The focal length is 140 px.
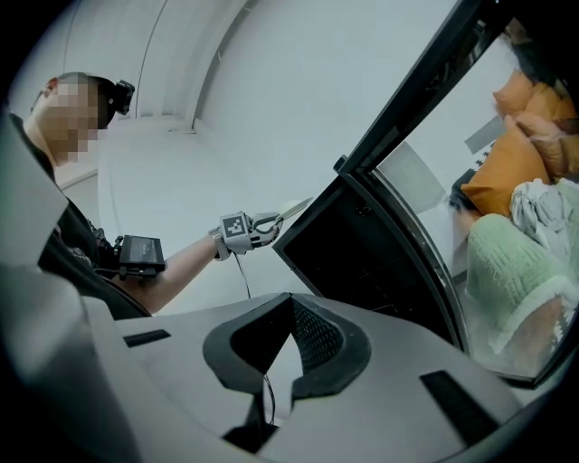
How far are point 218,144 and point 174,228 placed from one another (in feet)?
3.171

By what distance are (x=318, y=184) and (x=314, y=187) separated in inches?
1.40

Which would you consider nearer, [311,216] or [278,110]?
[311,216]

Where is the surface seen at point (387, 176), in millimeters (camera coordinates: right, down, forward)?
(151, -81, 181)

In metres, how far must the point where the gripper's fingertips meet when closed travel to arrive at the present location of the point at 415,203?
0.231

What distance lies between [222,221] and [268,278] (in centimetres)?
56.6

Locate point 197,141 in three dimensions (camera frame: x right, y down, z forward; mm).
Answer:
(-1016, -947, 1161)

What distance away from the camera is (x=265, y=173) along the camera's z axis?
0.943 metres

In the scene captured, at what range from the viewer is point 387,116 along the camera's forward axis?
107mm

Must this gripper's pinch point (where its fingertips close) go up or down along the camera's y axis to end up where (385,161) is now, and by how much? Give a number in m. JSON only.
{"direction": "up", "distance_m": 0.153}

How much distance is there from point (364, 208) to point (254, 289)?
655 mm

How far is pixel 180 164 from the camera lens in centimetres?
89.9

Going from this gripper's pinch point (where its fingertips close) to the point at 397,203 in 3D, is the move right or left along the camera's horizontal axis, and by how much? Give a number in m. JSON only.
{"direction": "right", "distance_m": 0.179}

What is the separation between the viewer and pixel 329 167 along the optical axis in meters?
0.700

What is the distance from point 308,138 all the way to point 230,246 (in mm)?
742

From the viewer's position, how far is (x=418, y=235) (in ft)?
0.589

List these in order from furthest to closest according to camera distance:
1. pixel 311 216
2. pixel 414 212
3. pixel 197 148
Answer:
pixel 197 148, pixel 311 216, pixel 414 212

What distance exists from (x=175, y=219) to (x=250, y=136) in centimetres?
79.1

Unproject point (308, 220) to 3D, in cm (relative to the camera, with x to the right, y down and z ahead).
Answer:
(4.6, -2.3, 36.7)

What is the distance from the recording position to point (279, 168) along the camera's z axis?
87.1 centimetres

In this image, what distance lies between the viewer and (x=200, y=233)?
0.705 meters

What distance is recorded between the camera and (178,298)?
48.2 centimetres

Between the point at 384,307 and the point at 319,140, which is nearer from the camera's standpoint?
the point at 384,307

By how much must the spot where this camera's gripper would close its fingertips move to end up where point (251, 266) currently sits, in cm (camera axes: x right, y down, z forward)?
(-22.3, 16.4, 64.4)

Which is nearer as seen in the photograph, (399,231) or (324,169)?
(399,231)

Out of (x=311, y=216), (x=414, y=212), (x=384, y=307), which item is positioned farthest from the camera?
(x=384, y=307)

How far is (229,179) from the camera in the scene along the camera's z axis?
105.4 cm
